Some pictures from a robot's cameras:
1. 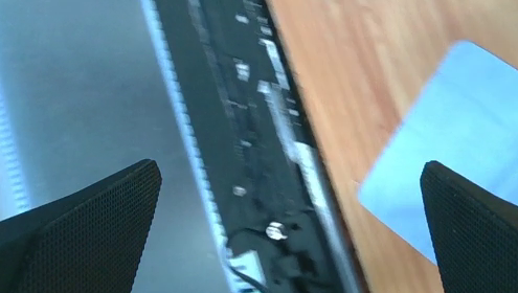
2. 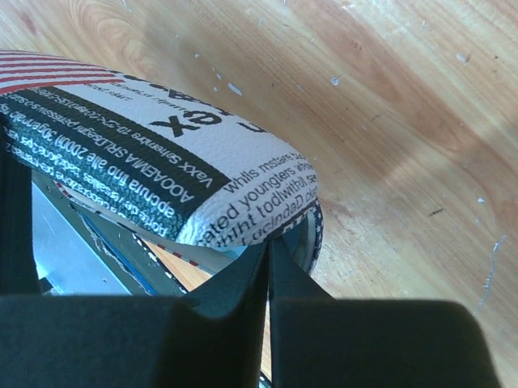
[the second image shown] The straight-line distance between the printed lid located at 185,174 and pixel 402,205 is four inches.
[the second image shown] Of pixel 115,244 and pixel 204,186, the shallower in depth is pixel 204,186.
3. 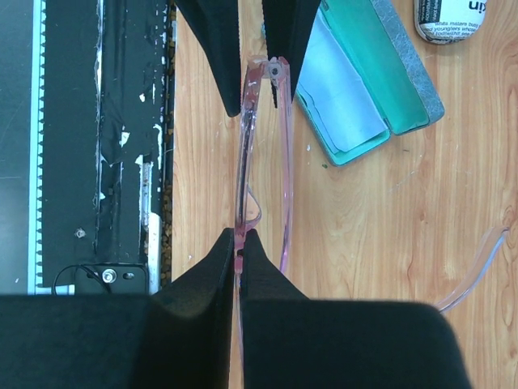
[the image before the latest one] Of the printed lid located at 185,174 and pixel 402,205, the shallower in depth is the printed lid located at 185,174.
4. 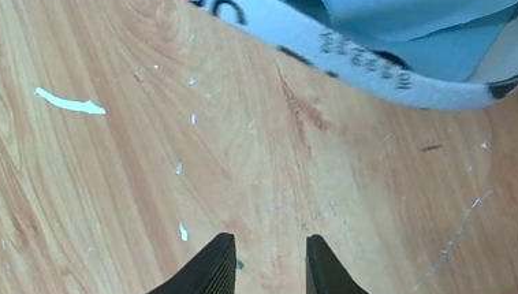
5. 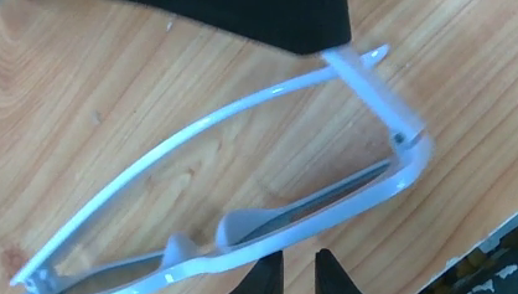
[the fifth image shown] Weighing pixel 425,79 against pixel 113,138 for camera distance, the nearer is pixel 425,79.
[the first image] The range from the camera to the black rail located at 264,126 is fifteen inches.
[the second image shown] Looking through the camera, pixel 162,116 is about four inches away.
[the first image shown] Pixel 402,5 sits eleven inches from the camera.
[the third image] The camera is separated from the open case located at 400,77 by eleven inches.
